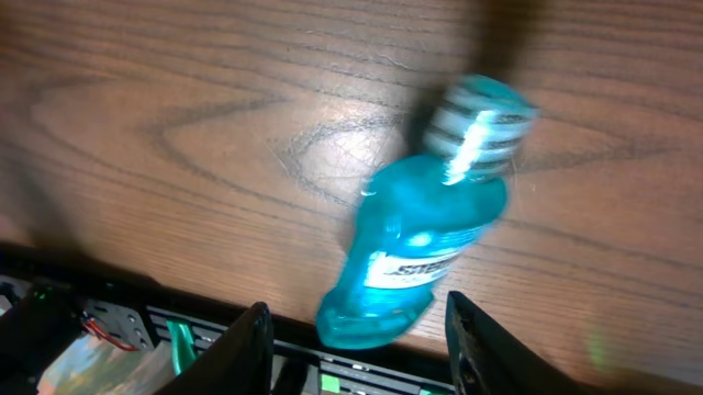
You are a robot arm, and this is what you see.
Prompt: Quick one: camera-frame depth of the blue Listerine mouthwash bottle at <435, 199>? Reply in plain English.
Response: Approximately 0.150 meters.

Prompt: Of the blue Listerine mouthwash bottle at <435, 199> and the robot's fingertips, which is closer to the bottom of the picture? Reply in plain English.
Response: The robot's fingertips are nearer the bottom of the picture than the blue Listerine mouthwash bottle at <435, 199>.

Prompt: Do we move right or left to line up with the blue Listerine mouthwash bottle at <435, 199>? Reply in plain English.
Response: Right, that's it.

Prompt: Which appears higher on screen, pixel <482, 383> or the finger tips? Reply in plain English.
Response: The finger tips are higher in the image.

